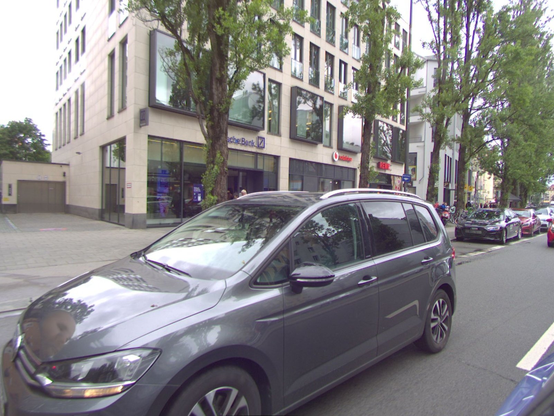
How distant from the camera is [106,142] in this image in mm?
17284

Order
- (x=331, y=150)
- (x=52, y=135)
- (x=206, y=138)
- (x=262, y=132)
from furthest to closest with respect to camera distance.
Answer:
(x=52, y=135) > (x=331, y=150) > (x=262, y=132) > (x=206, y=138)

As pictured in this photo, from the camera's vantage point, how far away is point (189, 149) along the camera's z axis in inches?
678

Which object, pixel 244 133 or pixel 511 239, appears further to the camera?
pixel 244 133

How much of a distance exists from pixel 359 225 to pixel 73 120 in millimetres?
25730

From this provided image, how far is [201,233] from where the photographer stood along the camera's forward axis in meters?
3.36

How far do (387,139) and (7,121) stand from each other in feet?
245

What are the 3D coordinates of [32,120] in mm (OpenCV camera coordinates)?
(-53237, -18270, 72288)

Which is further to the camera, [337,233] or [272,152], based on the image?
[272,152]

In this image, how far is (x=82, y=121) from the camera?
21983mm

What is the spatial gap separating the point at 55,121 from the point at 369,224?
34193 millimetres

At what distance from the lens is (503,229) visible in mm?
14381

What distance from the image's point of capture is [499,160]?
3960cm

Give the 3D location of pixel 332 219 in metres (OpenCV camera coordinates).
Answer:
(0.51, 0.10, 3.23)

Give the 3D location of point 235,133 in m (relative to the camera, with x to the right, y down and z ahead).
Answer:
(-2.25, -3.80, 18.22)

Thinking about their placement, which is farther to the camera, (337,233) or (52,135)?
(52,135)

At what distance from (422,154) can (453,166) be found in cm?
860

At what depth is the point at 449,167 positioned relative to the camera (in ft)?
159

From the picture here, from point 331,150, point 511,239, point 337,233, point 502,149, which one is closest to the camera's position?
point 337,233

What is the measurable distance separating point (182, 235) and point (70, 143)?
25.5 metres

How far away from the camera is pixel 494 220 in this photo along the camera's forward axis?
1463 cm

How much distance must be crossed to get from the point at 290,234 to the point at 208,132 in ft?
25.1

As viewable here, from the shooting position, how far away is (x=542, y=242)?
14667 mm
